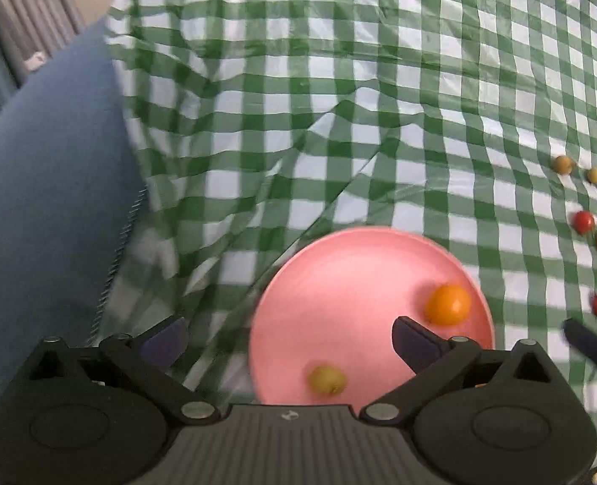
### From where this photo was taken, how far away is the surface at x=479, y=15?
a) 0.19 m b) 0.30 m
b)

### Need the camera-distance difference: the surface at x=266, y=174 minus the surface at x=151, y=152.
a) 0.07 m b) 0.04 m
a)

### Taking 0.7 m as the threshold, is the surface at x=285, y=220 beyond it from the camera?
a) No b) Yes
a)

